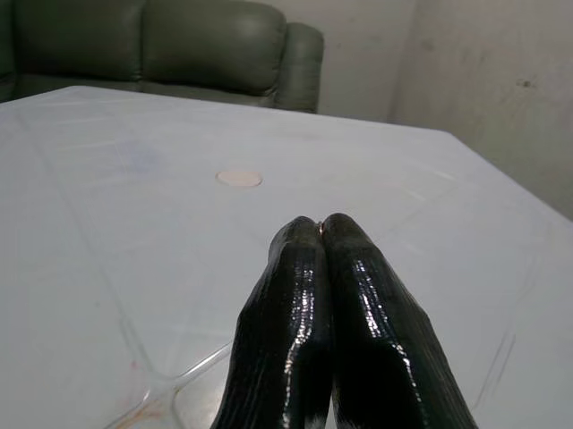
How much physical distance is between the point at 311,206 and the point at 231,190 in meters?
0.08

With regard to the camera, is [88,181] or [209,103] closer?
[88,181]

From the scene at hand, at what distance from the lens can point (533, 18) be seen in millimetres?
805

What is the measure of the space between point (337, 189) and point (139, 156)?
0.23 metres

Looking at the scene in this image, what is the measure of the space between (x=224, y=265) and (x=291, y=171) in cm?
21.3

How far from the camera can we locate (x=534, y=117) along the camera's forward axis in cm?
76.8

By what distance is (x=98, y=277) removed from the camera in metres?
0.23

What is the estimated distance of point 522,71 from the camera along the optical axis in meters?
0.81

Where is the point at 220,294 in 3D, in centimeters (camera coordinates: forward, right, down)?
(22.7, -4.2, 5.4)

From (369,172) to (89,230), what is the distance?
0.34 meters

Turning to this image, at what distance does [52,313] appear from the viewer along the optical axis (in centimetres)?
19.5

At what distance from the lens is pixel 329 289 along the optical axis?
0.07 m

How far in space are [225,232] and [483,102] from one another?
2.893 feet

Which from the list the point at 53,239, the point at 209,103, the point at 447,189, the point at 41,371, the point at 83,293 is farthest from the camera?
the point at 209,103

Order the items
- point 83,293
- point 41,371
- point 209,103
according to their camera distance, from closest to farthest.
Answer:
point 41,371 < point 83,293 < point 209,103

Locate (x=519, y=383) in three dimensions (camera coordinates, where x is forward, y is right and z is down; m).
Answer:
(0.195, 0.125, 0.095)

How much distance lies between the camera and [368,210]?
1.219 ft

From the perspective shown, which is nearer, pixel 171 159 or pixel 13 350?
pixel 13 350

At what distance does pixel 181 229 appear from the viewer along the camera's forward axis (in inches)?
11.49

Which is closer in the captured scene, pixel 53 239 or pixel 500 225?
pixel 53 239

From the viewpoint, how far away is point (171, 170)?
40.0 cm

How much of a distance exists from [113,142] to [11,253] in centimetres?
25.1

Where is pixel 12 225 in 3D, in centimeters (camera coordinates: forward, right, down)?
(26.5, -20.2, 1.3)
